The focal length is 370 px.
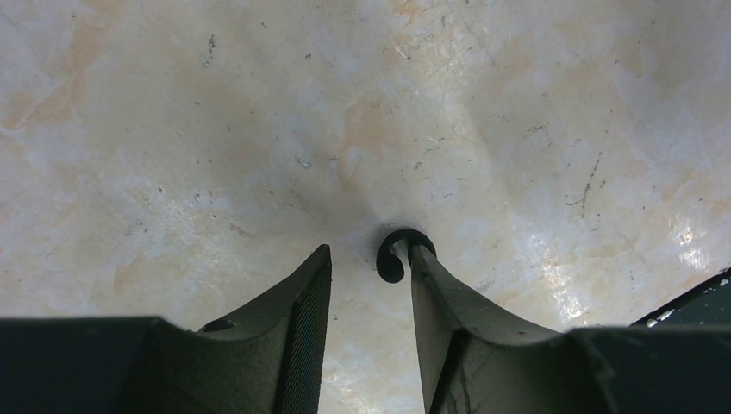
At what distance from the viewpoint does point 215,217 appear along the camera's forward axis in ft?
0.497

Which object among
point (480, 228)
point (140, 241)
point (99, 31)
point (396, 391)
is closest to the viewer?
point (99, 31)

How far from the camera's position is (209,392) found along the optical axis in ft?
0.137

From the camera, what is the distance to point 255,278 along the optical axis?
16.4cm

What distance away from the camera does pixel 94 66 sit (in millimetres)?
127

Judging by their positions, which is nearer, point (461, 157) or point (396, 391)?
point (461, 157)

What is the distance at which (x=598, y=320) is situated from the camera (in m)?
0.206

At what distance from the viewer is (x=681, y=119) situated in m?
0.170

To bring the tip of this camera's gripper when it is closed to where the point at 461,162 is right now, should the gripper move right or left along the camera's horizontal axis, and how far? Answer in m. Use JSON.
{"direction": "right", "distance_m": 0.039}

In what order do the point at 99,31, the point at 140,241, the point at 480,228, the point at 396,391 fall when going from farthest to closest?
the point at 396,391 → the point at 480,228 → the point at 140,241 → the point at 99,31

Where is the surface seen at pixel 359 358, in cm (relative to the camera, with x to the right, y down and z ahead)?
(-0.6, 7.7, 18.8)

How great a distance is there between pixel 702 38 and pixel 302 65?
17.0 cm

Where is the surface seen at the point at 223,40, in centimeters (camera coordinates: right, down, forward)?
(-5.2, -5.9, 13.1)

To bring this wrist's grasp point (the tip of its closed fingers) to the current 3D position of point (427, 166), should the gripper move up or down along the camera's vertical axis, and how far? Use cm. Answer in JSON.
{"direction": "up", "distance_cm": 3.7}

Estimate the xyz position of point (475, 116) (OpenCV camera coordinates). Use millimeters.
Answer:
(43, -38, 154)

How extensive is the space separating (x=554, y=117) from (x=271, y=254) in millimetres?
136

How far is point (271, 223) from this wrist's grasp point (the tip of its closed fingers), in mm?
44

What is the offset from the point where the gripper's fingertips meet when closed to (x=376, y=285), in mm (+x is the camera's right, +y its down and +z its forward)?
(2, 18, 26)

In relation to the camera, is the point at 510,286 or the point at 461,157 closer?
the point at 461,157

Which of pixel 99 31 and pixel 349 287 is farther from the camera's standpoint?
pixel 349 287

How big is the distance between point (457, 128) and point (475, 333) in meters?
0.106

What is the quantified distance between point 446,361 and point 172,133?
0.123 metres

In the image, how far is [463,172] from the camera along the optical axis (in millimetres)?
162

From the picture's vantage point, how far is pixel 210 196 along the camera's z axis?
0.148 meters

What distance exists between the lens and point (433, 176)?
0.527 ft

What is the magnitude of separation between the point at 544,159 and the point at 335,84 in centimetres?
9.8
